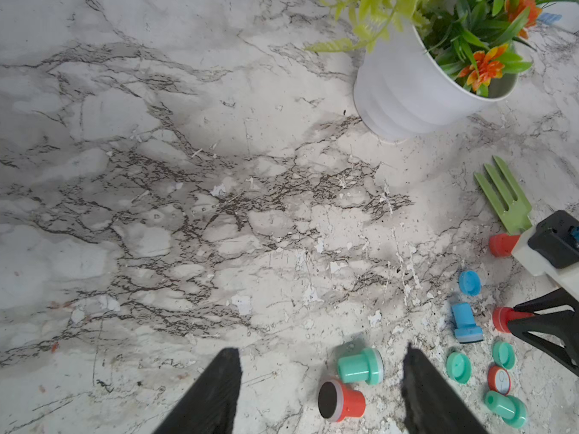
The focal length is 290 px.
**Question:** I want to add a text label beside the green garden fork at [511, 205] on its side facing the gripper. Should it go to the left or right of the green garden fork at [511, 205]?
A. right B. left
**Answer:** B. left

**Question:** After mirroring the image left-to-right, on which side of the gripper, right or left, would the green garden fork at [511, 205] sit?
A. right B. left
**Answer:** B. left

